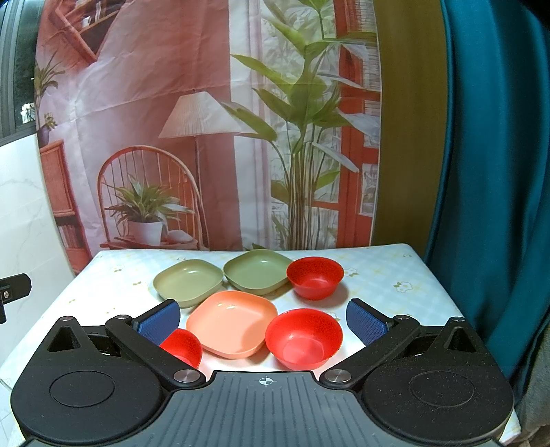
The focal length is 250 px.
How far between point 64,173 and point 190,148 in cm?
55.6

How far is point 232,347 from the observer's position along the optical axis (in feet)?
1.333

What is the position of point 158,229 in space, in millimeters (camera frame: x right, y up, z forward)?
(-341, 35, 801)

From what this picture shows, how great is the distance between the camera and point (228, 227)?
0.778 meters

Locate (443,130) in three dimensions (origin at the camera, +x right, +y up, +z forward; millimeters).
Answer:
(544, 330, 580)

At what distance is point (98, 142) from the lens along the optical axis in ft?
2.235

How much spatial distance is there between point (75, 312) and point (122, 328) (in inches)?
22.85

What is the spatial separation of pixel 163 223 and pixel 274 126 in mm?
457

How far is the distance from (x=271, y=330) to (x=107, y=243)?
2.580 feet

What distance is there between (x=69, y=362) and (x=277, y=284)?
1.586 feet

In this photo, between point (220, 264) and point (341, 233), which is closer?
point (220, 264)

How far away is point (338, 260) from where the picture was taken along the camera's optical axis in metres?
0.638

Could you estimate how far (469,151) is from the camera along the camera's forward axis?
1.351 ft

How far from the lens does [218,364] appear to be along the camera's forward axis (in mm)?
377

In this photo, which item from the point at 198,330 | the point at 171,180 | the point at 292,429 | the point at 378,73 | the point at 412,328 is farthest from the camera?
the point at 171,180

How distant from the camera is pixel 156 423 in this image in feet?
0.130

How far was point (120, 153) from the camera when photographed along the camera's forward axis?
695 mm

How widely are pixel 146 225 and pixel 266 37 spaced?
67.6 centimetres

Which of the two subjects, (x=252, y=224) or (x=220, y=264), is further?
(x=252, y=224)

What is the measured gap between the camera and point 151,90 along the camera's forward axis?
0.596 meters

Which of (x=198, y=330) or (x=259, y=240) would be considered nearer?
(x=198, y=330)

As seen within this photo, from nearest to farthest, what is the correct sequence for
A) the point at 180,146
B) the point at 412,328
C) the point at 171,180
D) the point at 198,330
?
the point at 412,328 < the point at 198,330 < the point at 180,146 < the point at 171,180

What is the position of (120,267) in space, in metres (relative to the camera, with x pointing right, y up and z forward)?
(-0.407, -0.078, 0.656)
